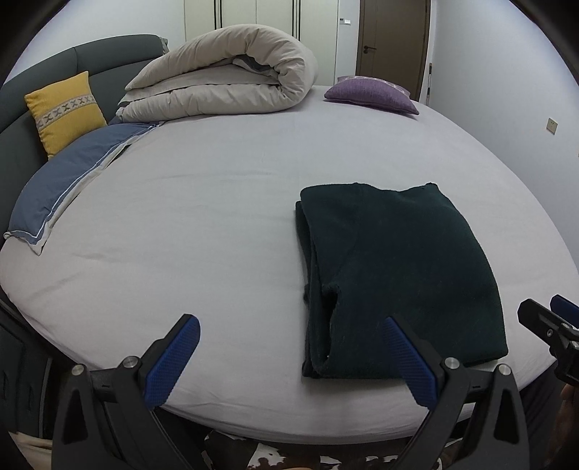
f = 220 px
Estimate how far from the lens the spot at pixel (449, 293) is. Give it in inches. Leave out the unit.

7.1

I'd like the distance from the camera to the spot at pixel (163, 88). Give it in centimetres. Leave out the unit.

61.2

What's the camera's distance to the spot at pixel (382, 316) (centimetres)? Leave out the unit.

17.0

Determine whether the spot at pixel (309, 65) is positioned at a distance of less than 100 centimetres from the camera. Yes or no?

Yes.

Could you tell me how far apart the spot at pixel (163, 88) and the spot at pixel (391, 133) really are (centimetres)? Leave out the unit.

88.4

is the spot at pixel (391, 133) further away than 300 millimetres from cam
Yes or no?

Yes.

